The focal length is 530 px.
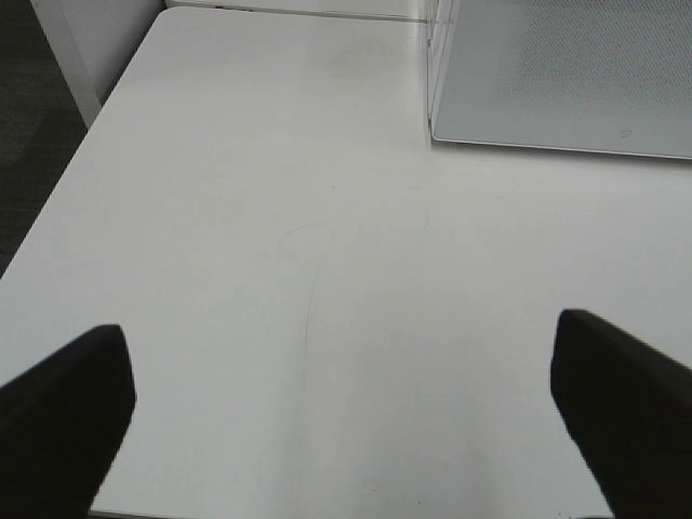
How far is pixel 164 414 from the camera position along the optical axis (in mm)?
361

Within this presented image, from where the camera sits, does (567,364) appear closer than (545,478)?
Yes

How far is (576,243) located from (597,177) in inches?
3.61

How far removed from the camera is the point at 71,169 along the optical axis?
1.694ft

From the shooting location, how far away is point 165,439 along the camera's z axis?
1.149ft

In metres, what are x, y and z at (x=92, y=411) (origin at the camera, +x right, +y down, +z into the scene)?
(-0.049, 0.034, 0.104)

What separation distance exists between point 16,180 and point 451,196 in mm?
1687

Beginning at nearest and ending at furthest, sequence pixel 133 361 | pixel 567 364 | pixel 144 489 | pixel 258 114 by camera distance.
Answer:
pixel 567 364 < pixel 144 489 < pixel 133 361 < pixel 258 114

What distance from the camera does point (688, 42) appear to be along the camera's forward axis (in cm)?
43.3

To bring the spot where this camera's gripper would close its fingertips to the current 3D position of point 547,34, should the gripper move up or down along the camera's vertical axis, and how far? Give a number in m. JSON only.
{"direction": "up", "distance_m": 0.196}

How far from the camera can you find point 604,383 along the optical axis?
10.2 centimetres

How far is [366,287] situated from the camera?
0.43 meters

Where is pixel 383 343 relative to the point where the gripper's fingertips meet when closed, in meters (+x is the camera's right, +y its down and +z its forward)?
(0.029, 0.048, 0.277)

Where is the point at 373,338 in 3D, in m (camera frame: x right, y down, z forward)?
(0.022, 0.077, 0.401)

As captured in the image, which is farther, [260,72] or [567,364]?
[260,72]

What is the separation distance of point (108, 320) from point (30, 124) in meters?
1.82

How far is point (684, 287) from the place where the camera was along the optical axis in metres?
0.43

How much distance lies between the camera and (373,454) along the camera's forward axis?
346 millimetres

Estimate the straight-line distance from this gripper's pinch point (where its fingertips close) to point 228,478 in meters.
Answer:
0.26

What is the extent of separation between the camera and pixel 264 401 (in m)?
0.37

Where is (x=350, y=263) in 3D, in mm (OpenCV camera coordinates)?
(6, 23, 446)

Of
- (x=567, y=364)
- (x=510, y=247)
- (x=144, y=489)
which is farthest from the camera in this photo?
(x=510, y=247)

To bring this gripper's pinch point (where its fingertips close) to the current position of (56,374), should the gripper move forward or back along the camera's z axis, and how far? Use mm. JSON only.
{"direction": "back", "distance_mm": 26}

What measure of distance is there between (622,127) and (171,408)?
455 mm

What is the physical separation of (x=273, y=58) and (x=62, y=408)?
603 millimetres

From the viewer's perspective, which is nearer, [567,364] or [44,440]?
[44,440]

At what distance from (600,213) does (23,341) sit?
0.49m
